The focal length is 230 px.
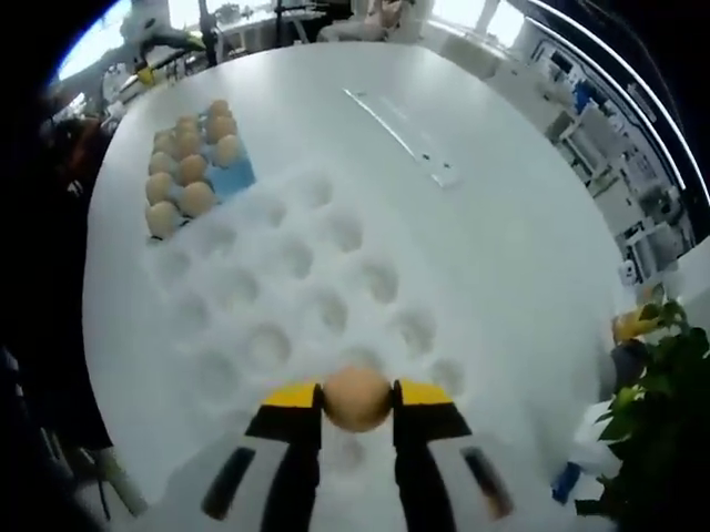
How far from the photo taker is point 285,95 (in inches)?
10.66

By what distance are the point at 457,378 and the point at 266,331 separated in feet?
0.48

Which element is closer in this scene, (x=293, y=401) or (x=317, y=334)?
(x=293, y=401)

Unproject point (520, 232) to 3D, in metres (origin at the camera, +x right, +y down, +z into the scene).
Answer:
(0.187, -0.045, 0.217)

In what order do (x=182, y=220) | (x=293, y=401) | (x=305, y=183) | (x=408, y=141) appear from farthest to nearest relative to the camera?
1. (x=408, y=141)
2. (x=305, y=183)
3. (x=182, y=220)
4. (x=293, y=401)

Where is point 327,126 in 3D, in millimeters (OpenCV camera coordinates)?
(-35, -175, 242)

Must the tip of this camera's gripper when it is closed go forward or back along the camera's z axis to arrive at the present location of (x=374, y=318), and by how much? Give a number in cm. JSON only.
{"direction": "forward", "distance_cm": 3.6}

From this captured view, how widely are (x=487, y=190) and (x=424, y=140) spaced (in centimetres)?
10.0

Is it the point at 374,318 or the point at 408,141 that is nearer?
the point at 374,318

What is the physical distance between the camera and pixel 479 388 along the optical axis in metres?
0.15

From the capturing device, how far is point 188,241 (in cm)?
15.6

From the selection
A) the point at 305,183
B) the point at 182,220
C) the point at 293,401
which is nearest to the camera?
the point at 293,401

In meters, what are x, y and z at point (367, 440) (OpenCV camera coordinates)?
(0.008, 0.118, 0.132)

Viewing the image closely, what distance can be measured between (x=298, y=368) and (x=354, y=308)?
0.06m

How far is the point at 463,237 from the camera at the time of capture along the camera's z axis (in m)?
0.20

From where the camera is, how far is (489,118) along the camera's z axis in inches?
12.62

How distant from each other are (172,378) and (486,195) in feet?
1.14

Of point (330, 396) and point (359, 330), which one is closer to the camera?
point (330, 396)

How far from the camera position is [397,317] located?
16.7cm

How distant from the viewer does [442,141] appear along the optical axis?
25.7cm

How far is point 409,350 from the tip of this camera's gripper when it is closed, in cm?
4.1

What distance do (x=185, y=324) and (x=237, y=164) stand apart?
0.14 m

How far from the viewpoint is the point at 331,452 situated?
12.6 cm

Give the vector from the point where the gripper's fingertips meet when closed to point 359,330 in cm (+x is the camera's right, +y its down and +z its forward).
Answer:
(-0.9, -1.4, 3.1)

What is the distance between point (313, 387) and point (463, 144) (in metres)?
0.33

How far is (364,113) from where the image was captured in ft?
0.86

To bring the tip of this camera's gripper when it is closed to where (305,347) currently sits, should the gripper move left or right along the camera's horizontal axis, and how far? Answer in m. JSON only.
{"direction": "left", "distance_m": 0.046}
